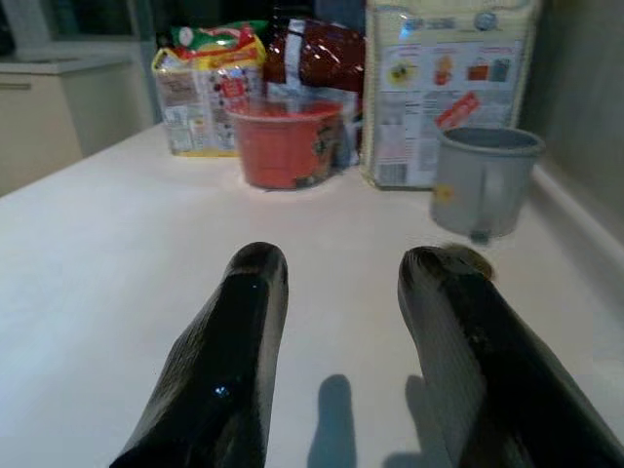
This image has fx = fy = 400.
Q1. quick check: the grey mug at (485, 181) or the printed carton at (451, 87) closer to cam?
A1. the grey mug

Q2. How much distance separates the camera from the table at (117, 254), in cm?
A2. 32.3 centimeters

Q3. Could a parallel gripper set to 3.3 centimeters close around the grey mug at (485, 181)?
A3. no

